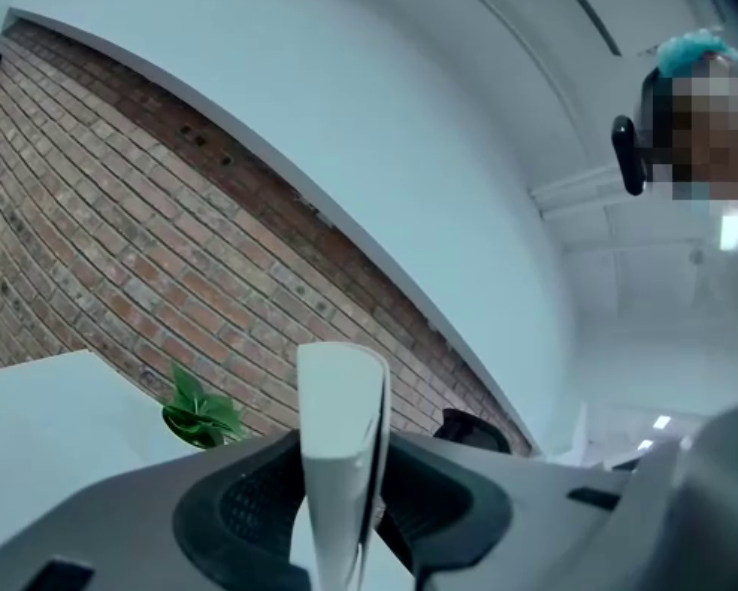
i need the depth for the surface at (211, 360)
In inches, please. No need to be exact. 21 inches
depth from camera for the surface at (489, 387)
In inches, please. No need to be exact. 44 inches
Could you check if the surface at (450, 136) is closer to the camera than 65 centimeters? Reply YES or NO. NO
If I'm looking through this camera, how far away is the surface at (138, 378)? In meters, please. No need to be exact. 0.41 meters
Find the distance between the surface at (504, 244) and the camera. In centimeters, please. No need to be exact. 115 centimeters
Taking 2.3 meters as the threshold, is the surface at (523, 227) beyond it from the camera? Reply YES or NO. NO
